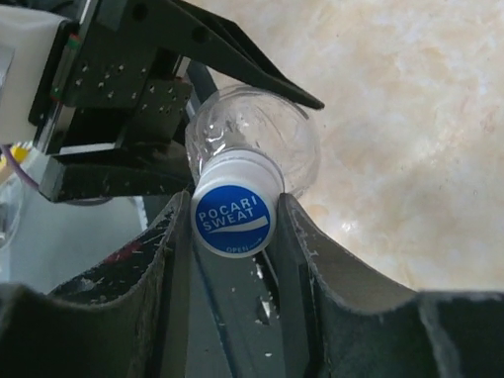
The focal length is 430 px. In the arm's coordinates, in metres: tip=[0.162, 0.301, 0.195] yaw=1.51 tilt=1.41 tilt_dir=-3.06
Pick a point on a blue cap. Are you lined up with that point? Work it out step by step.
Blue cap: pixel (232, 218)
Spot straight below the gripper: (238, 202)
Error right in the picture: about 0.004 m
Error up in the picture: about -0.009 m
Picture right, in the arm's axes = (cos(yaw), sin(yaw)) = (cos(1.51), sin(1.51)) = (0.061, 0.998)
Picture up, in the arm's axes = (-sin(yaw), cos(yaw)) = (-0.998, 0.061)
Move = error right * picture right + error up * picture up = 0.004 * (0.061, 0.998) + (-0.009) * (-0.998, 0.061) = (0.009, 0.003) m
Goal = tip + move = (0.162, 0.301) + (0.009, 0.003) = (0.171, 0.304) m
Distance to move = sqrt(0.009^2 + 0.003^2) = 0.009 m
Lined up (within 0.02 m)? 0.009 < 0.02, so yes
